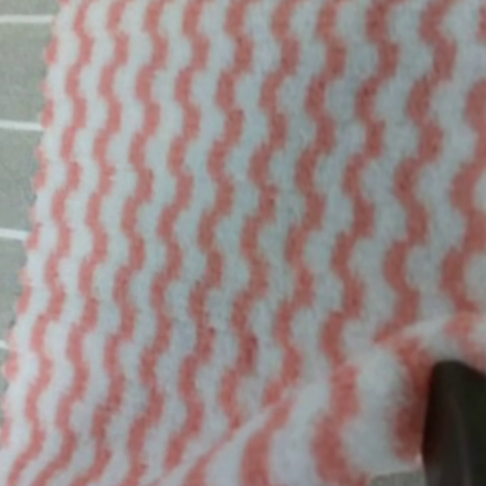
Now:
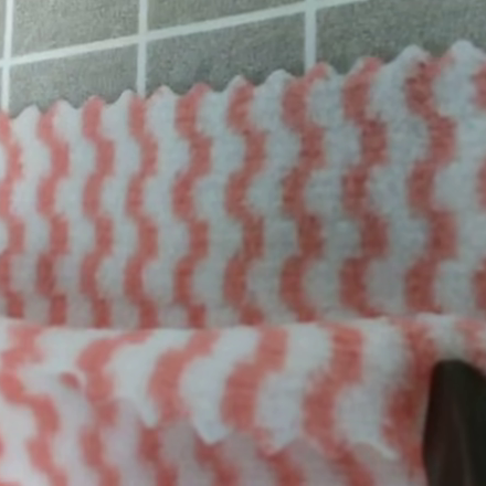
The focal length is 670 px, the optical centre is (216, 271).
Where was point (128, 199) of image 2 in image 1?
[319, 22]
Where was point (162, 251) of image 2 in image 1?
[349, 71]
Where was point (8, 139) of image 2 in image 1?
out of view
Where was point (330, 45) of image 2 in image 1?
out of view
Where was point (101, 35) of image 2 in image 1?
out of view
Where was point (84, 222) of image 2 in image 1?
[271, 43]
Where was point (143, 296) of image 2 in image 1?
[324, 112]
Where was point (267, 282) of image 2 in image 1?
[455, 101]
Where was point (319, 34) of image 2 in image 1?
out of view
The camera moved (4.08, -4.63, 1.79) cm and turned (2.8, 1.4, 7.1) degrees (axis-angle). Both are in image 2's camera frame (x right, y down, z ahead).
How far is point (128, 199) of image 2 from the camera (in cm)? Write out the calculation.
Match in image 1: (319, 22)
Lens distortion: small
Without the rotation = (319, 22) rotated by (-2.8, -1.4, -7.1) degrees = (272, 50)
Disparity in y = 50 − 199 = -149 px
Pixels from centre = 50 − 271 = -221 px
Depth = (focal length × move down − pixels from centre × move ahead) / disparity = (670 × (-4.63) − (-221) × 1.79) / (-149) = (-3102.1 − (-395.59)) / (-149) = -2706.51 / (-149) = 18.2 cm
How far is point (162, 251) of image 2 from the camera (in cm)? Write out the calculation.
Match in image 1: (349, 71)
Lens distortion: small
Without the rotation = (349, 71) rotated by (-2.8, -1.4, -7.1) degrees = (307, 93)
Disparity in y = 93 − 251 = -158 px
Pixels from centre = 93 − 271 = -178 px
Depth = (focal length × move down − pixels from centre × move ahead) / disparity = (670 × (-4.63) − (-178) × 1.79) / (-158) = (-3102.1 − (-318.62)) / (-158) = -2783.48 / (-158) = 17.6 cm
